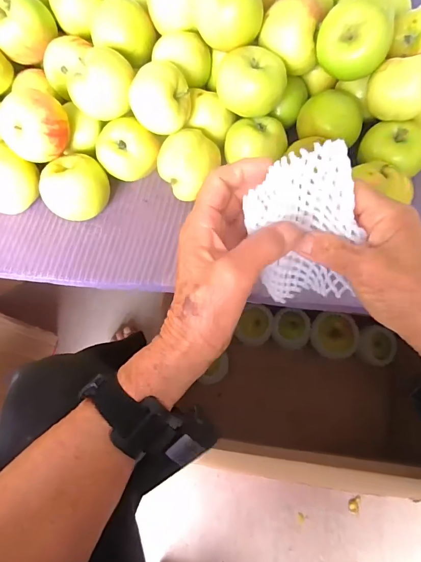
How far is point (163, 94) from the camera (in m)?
0.322
